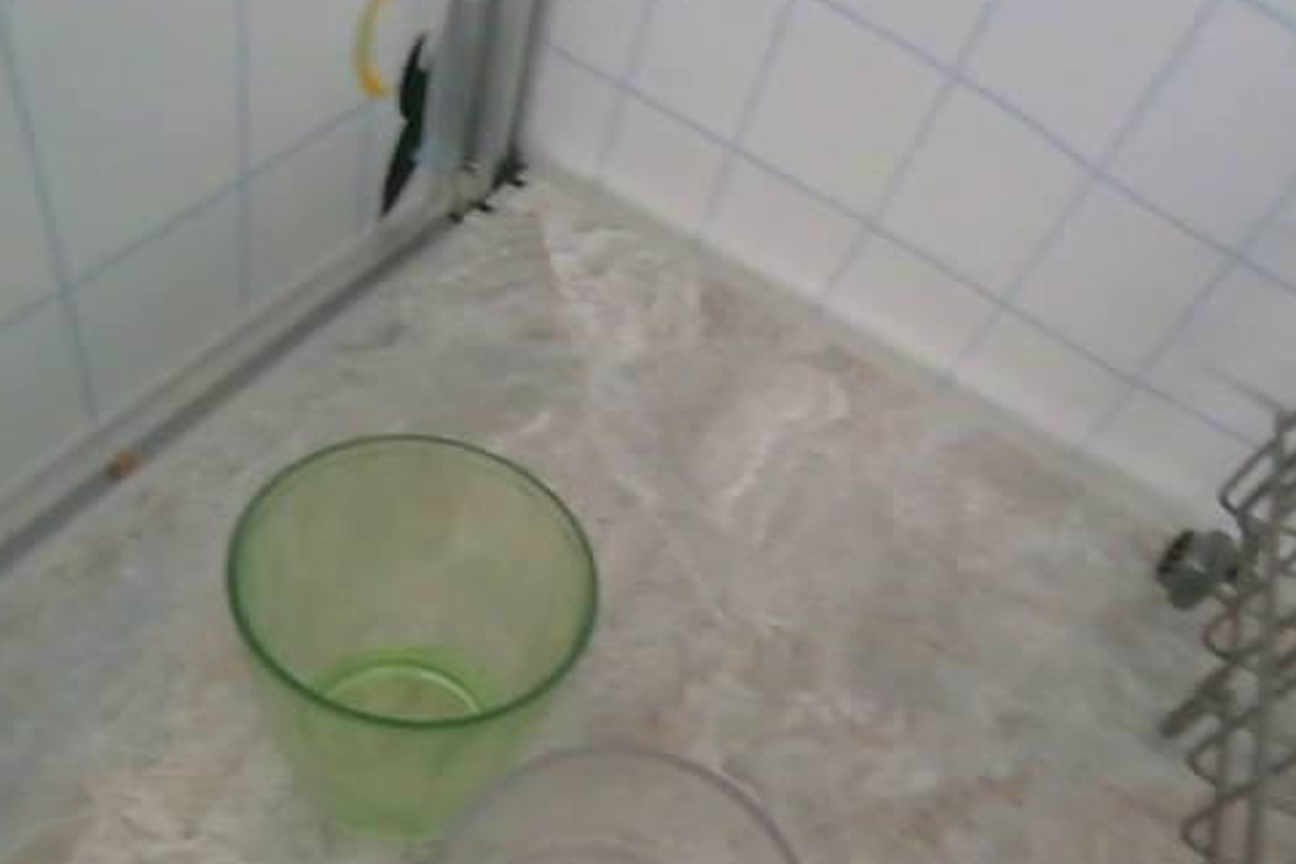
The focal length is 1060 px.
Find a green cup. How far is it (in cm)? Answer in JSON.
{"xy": [411, 621], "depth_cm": 32.4}
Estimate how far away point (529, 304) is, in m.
0.45
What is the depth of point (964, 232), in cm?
47.7
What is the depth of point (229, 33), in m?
0.35
